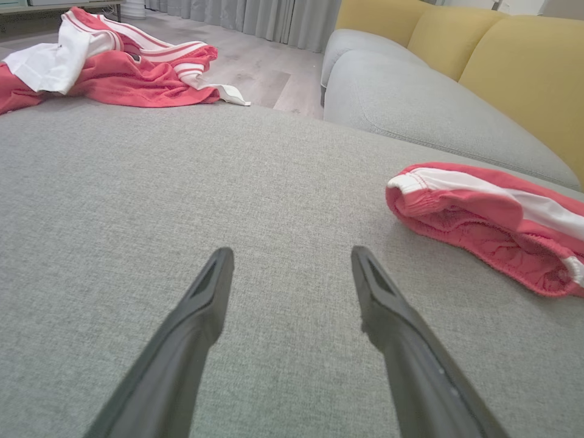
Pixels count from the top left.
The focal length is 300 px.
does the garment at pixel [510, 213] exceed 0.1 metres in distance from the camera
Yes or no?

Yes

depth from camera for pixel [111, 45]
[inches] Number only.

14.1

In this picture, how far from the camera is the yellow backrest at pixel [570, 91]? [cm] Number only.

81.7

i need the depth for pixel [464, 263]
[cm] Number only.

22.6

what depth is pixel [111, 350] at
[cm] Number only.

14.0

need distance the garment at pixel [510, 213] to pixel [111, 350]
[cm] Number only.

25.8

